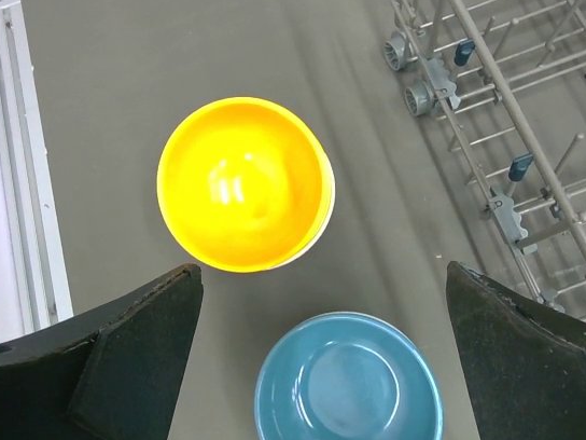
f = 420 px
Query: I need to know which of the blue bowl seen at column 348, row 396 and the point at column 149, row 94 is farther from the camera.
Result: the point at column 149, row 94
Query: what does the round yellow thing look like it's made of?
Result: smooth, shiny plastic
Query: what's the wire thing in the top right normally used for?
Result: it's used for holding dishes while they're washed or drying.
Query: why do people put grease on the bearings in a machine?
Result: grease cuts down friction and wear so the parts turn smoothly.
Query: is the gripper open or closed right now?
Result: the gripper is open, with a wide gap between its two fingers.
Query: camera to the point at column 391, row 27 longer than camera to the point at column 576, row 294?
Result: yes
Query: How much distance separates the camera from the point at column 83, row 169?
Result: around 40.6 cm
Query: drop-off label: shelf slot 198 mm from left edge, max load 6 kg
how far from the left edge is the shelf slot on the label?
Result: the label puts the shelf slot 198 mm from the left edge.
